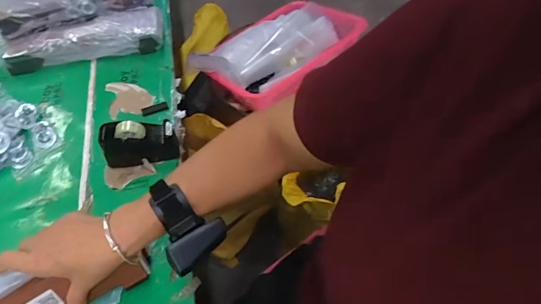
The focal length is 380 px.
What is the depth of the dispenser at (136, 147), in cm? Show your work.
Edge pixels: (100, 147), (177, 138)
Physical span ≈ 12.5 cm
Span in the image = √((177 - 100)² + (147 - 138)²) = 78 px
Depth = focal length · physical span / span in the image = 380 · 12.5 / 78 = 60.9 cm
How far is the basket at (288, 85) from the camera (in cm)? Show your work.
Edge pixels: (239, 103), (352, 13)
Physical span ≈ 36.1 cm
Span in the image = √((352 - 239)² + (103 - 13)²) = 144 px
Depth = focal length · physical span / span in the image = 380 · 36.1 / 144 = 95.3 cm
